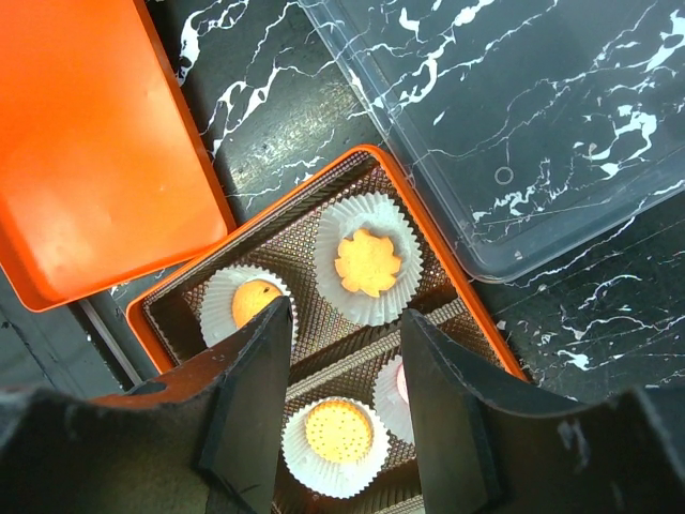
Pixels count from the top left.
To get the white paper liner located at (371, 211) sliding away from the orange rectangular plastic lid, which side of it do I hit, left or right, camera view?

left

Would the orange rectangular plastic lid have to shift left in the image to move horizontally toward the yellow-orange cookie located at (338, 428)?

no

